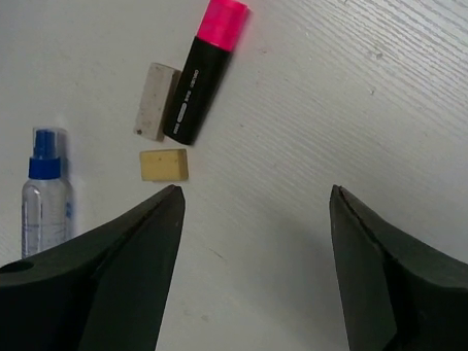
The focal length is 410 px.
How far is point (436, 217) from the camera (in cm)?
24.8
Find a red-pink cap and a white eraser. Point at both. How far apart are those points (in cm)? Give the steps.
Red-pink cap: at (226, 14), depth ≈ 26.3 cm
White eraser: at (162, 76), depth ≈ 28.6 cm
Difference across the image ≈ 6.0 cm
Depth difference = 28.6 - 26.3 = 2.3 cm
Straight-line distance = sqrt(difference across the image^2 + depth difference^2) = sqrt(6.0^2 + 2.3^2) = 6.4 cm
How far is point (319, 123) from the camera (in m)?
0.265
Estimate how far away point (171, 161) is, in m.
0.288
